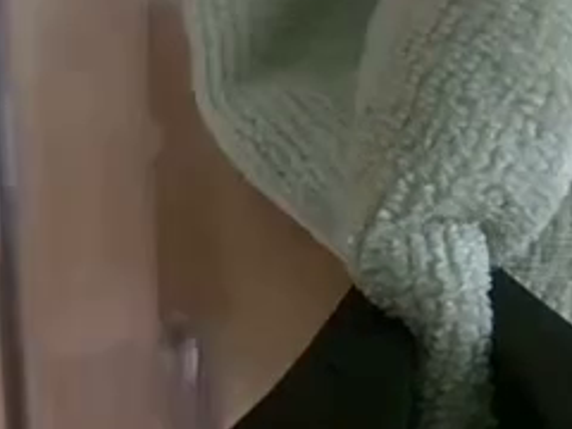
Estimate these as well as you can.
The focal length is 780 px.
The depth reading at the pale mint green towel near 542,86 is 9 cm.
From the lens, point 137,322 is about 15 cm away.
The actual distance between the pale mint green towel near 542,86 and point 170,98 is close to 7 cm.
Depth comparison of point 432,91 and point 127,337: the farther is point 127,337.
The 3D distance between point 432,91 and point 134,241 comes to 8 cm.
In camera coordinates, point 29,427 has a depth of 15 cm.
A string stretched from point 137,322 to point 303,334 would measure 3 cm.
